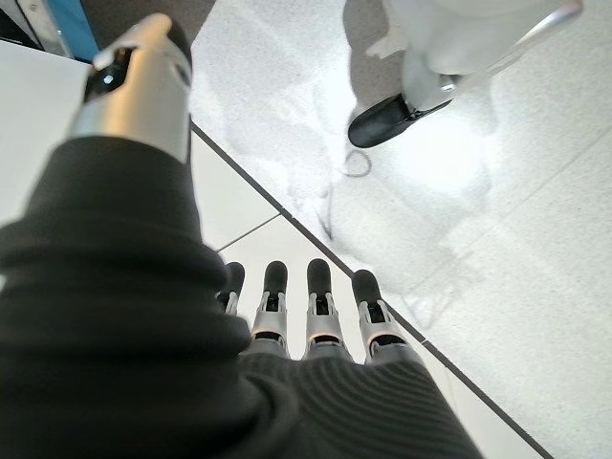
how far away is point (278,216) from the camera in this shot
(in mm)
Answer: 552 mm
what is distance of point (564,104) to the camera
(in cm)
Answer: 49.4 cm
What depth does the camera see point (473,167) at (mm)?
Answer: 546 mm
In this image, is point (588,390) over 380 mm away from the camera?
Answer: Yep
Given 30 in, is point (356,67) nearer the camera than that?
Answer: Yep
